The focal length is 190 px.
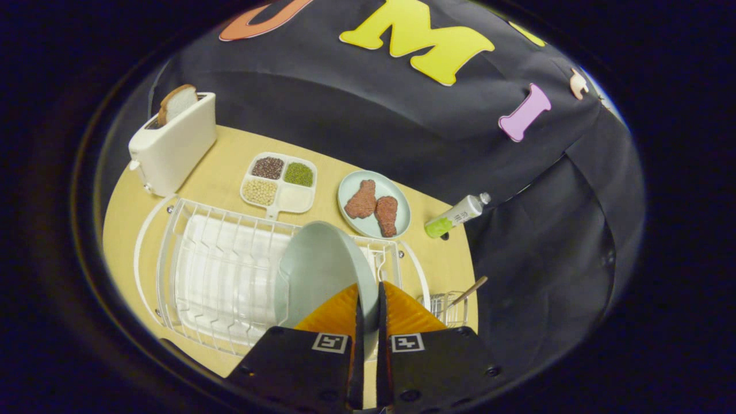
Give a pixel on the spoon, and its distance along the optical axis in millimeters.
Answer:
[468, 292], 307 millimeters

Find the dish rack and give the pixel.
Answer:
(218, 276)

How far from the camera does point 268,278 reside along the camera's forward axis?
26.4cm

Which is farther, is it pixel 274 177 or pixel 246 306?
pixel 274 177

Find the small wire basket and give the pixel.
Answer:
[451, 310]

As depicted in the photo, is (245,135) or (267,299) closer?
(267,299)

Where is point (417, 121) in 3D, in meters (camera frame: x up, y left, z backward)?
(0.312, -0.134, -0.486)

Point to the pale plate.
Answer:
[319, 270]

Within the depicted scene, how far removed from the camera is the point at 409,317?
3.51 inches

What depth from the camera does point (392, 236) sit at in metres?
0.434

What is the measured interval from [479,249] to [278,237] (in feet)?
3.167

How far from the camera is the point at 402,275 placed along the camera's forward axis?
420mm

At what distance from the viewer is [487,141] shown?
0.529 metres

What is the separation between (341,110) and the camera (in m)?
0.445

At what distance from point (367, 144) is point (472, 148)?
37.7 centimetres

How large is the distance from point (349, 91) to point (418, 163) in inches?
14.74

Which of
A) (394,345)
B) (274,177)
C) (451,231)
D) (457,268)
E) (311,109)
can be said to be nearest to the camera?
(394,345)

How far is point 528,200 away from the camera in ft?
2.244

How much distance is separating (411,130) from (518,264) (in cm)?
83.8

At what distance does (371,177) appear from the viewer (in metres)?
0.526

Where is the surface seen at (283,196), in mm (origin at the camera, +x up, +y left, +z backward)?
(37, 190, -358)
